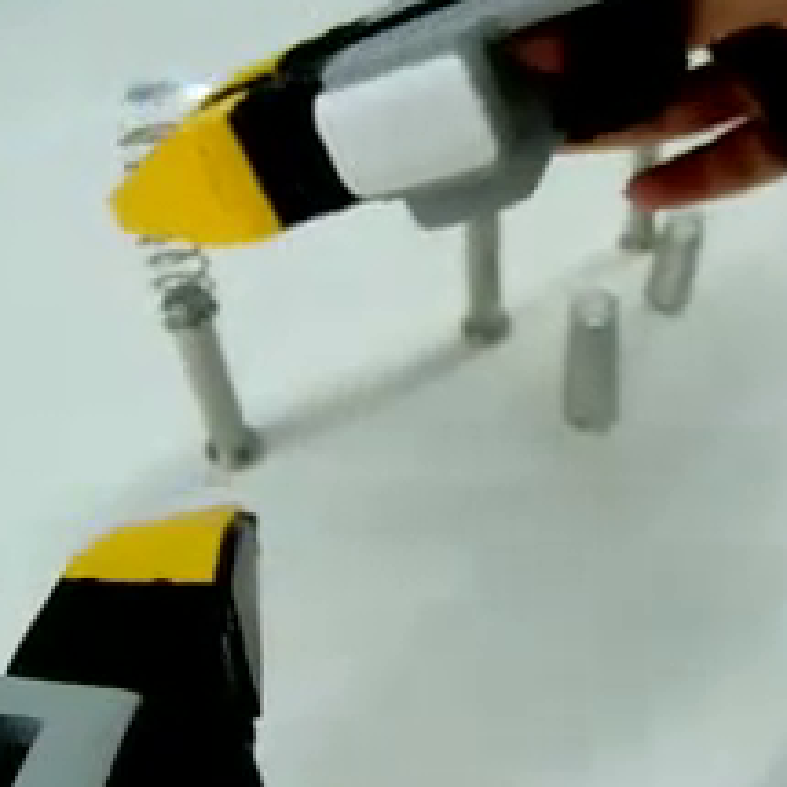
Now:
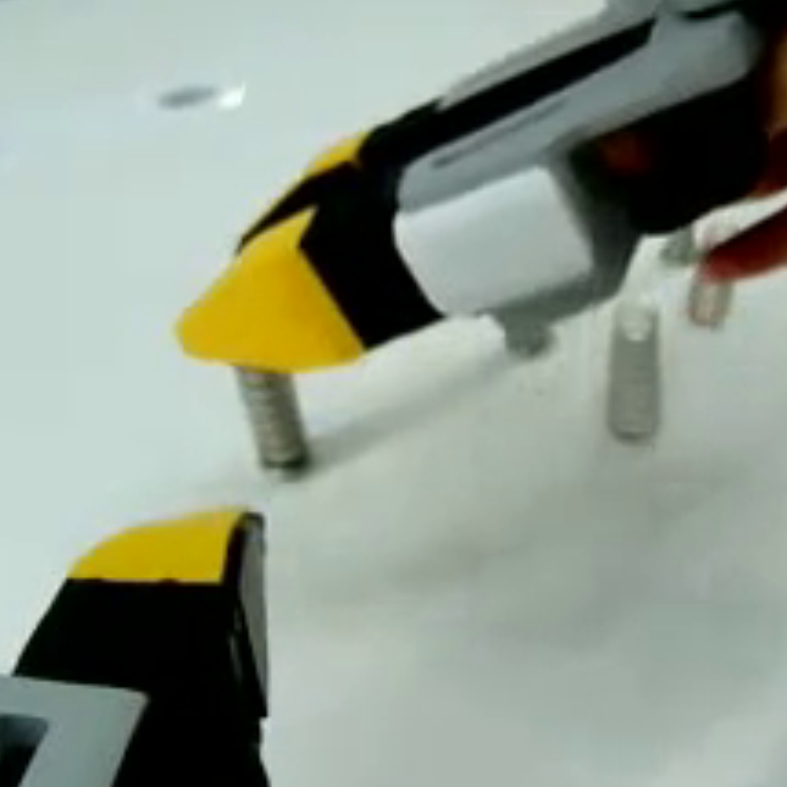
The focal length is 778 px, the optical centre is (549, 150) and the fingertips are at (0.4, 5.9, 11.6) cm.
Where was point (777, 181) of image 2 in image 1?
[704, 114]
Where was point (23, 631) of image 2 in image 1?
[15, 631]
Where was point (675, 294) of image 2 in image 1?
[635, 282]
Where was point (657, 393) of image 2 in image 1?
[617, 379]
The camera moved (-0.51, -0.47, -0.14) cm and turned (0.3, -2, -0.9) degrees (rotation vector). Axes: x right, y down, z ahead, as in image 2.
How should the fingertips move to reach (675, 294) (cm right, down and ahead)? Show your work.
Same point in image 1: (635, 282)
Lens distortion: too large to triangulate
Estimated depth ≈ 29.1 cm
Right of the camera = (x - centre x) · depth / focal length = (675 - 549) · 29.1 / 778 = 4.7 cm
Down from the camera = (y - centre y) · depth / focal length = (294 - 150) · 29.1 / 778 = 5.4 cm
From the fingertips = (right, down, depth) - fingertips = (4.7, 5.4, 29.1) - (0.4, 5.9, 11.6) = (4.3, -0.5, 17.5) cm
If I closed now, would that point be between the fingertips? no
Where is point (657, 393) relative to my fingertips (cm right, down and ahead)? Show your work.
Same point in image 1: (617, 379)
Lens distortion: too large to triangulate
Estimated depth ≈ 23.3 cm
Right of the camera ≈ 3.4 cm
Down from the camera ≈ 7.6 cm
From the fingertips = (right, down, depth) - fingertips = (3.4, 7.6, 23.3) - (0.4, 5.9, 11.6) = (3.0, 1.7, 11.7) cm
If I closed now, would that point be between the fingertips? no
